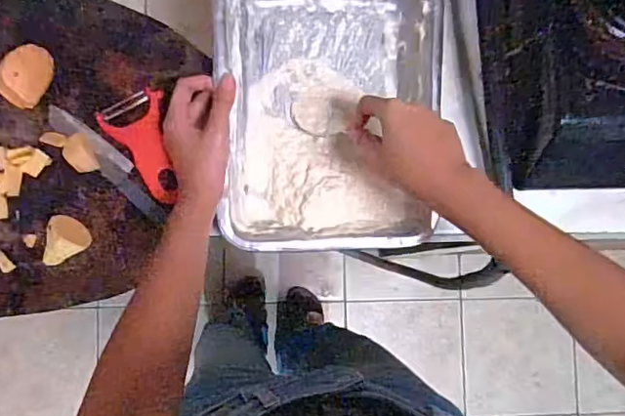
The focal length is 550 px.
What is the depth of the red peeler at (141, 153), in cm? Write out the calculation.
Edges: (120, 101), (173, 204)
Actual size ≈ 11.4 cm
Apparent size = √((173 - 120)² + (204 - 101)²) = 116 px
Distance from the camera = focal length × actual size / apparent size = 550 × 11.4 / 116 = 54.1 cm
